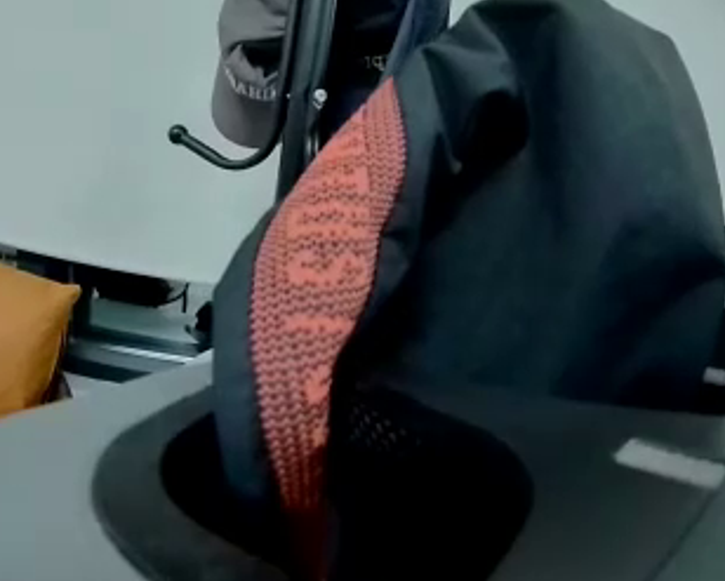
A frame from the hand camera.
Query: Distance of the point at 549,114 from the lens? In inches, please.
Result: Along the camera's viewing axis, the point at 549,114 is 3.9 inches out.
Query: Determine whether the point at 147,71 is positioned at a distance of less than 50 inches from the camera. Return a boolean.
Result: true
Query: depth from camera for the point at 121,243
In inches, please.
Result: From the lens, the point at 121,243 is about 23.7 inches away.
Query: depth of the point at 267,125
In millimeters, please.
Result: The camera is separated from the point at 267,125 by 345 millimeters.
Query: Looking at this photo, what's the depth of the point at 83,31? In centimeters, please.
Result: The camera is separated from the point at 83,31 by 41.5 centimeters.
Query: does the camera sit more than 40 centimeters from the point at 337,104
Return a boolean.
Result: false
